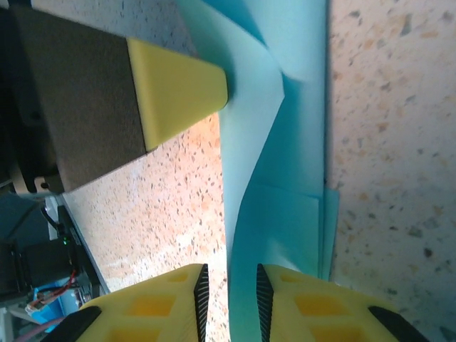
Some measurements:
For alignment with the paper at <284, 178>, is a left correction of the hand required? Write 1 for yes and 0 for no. 0
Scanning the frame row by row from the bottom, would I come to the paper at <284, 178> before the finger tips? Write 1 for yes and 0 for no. 0
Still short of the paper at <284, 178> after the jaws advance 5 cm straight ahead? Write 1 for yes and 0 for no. 0
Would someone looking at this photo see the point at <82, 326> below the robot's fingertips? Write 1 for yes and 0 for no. 1
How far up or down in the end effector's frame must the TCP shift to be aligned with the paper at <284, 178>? up: 2.6 cm
